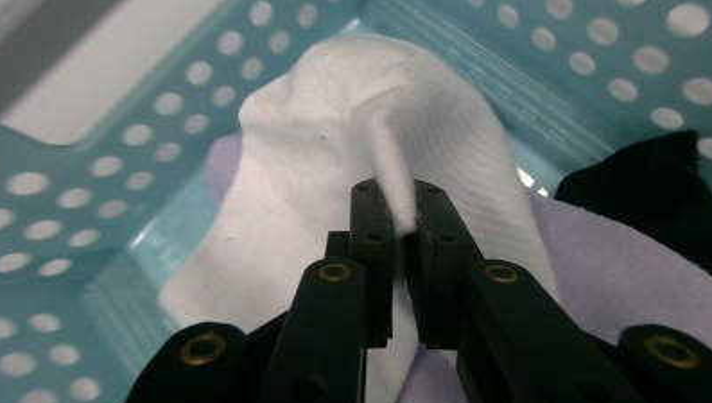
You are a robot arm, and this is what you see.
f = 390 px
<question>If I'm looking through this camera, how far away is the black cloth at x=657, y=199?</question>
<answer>4.3 inches</answer>
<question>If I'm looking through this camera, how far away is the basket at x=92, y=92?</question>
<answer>4.5 inches</answer>
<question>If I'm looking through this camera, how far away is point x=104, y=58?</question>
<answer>4.4 inches</answer>
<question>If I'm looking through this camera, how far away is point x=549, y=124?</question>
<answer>5.5 inches</answer>
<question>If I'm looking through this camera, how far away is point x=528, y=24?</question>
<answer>5.0 inches</answer>
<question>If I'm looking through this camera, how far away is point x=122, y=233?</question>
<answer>6.2 inches</answer>
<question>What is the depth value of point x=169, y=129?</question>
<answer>5.5 inches</answer>
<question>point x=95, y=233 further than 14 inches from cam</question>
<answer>no</answer>
